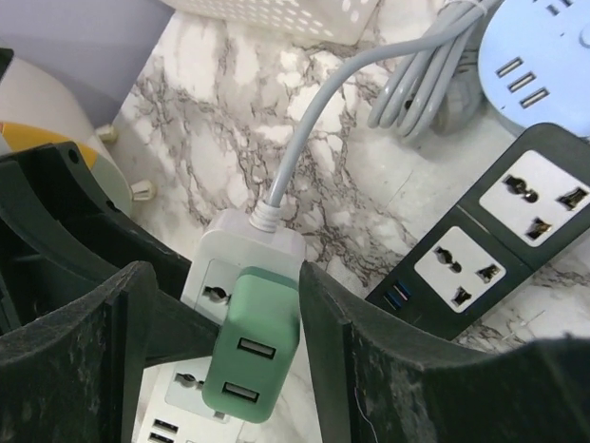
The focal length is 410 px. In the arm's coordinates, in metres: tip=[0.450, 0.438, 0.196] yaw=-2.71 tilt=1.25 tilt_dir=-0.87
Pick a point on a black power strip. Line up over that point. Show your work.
Black power strip: pixel (555, 183)
Spot straight below the gripper: (263, 276)
Gap right in the image ≈ 0.099 m
Gap up in the image ≈ 0.041 m
Image right, in the arm's axes = (cos(yaw), sin(yaw)) = (cos(-2.71), sin(-2.71)) = (-0.908, -0.418)
Image up, in the arm's axes = (-sin(yaw), cos(yaw)) = (0.418, -0.908)
Move = gap right · image right + gap up · image up = 0.099 · (-0.908, -0.418) + 0.041 · (0.418, -0.908) = (-0.073, -0.079) m
Target = tip + move = (0.450, 0.438) + (-0.073, -0.079) = (0.377, 0.359) m
Distance to move = √((-0.073)² + (-0.079)²) = 0.108 m
Lined up before the move (within 0.02 m)? 0.108 ≥ 0.02, so no
